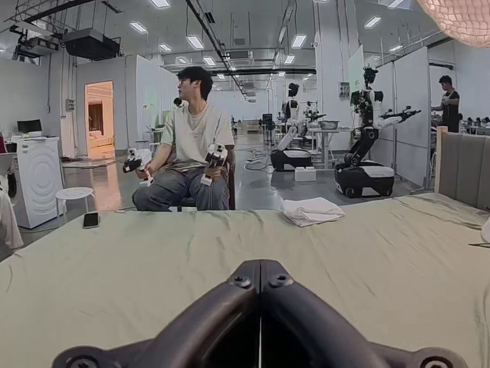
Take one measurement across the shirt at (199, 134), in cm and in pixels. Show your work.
True size ≈ 45.3 cm
Opposite edges: (161, 142), (231, 128)
Apparent size = √((231 - 161)² + (142 - 128)²) = 71 px
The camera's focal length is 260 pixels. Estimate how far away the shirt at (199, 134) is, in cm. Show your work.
Distance = focal length · true size / apparent size = 260 · 45.3 / 71 = 165.9 cm
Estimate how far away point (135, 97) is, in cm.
633.1
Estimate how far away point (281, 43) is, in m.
7.768
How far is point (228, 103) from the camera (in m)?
7.803
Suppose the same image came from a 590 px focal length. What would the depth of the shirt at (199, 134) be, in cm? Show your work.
Distance = focal length · true size / apparent size = 590 · 45.3 / 71 = 376.4 cm
